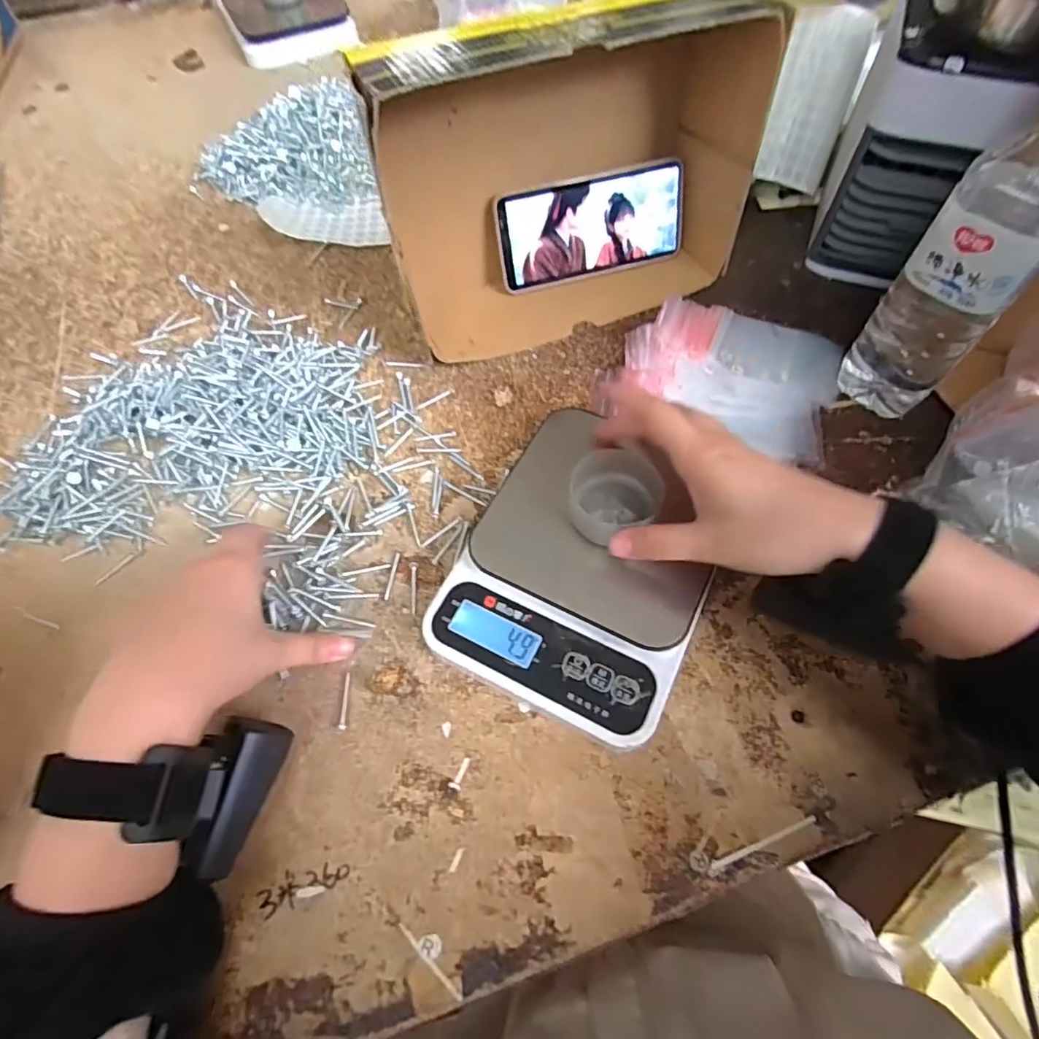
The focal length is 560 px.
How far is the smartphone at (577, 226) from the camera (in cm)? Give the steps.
Edge pixels: (498, 247), (682, 206)
Physical size parallel to the image plane ≈ 16.1 cm
Size in the image = sqrt((682 - 498)^2 + (247 - 206)^2) = 189 px
Distance = focal length * physical size / size in the image = 560 * 16.1 / 189 = 47.7 cm
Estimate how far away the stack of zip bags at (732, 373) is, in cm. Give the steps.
Edge pixels: (625, 339), (833, 401)
Physical size parallel to the image plane ≈ 17.0 cm
Size in the image = sqrt((833 - 625)^2 + (401 - 339)^2) = 217 px
Distance = focal length * physical size / size in the image = 560 * 17.0 / 217 = 43.9 cm
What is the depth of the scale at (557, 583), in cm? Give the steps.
Edge pixels: (597, 415), (459, 667)
Physical size parallel to the image plane ≈ 17.7 cm
Size in the image = sqrt((597 - 459)^2 + (667 - 415)^2) = 287 px
Distance = focal length * physical size / size in the image = 560 * 17.7 / 287 = 34.5 cm
